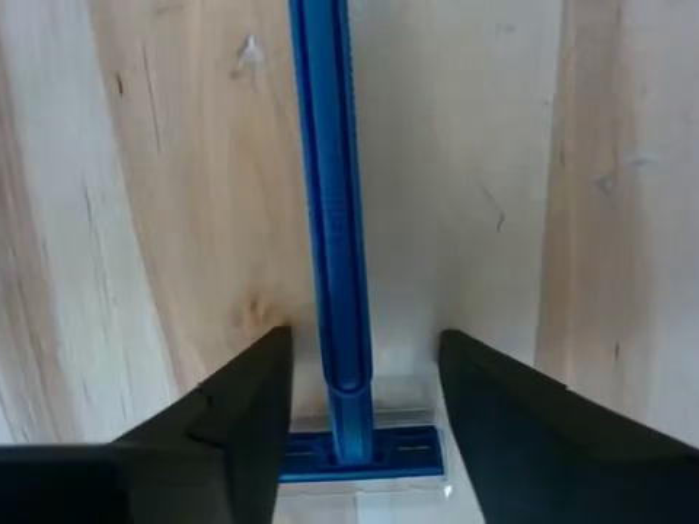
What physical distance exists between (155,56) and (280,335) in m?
0.060

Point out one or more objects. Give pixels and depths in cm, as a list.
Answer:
- blue razor (328, 219): 9.0 cm

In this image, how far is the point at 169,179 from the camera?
0.094 metres

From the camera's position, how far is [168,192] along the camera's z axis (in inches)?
3.74

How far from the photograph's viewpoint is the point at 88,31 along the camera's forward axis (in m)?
0.084

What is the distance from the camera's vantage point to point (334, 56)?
0.082 metres

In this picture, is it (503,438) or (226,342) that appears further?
(226,342)

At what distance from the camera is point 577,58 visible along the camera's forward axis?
0.305 feet

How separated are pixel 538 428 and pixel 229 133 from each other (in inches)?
2.90

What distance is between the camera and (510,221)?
0.337ft

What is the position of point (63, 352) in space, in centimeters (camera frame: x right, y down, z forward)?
(-6.6, 2.1, 10.5)

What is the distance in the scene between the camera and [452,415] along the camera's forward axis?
0.098m

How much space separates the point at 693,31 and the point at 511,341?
0.071m

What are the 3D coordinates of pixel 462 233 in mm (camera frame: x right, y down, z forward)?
(24, -6, 103)

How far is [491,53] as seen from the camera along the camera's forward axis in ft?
0.300

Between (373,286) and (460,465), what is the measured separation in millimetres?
53

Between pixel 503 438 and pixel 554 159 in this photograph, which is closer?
pixel 503 438
